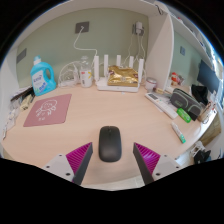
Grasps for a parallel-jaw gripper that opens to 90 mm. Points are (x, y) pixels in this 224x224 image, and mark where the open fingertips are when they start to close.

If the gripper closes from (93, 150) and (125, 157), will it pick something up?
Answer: Yes

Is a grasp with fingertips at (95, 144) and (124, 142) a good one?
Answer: Yes

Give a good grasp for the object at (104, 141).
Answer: [[95, 143], [124, 143]]

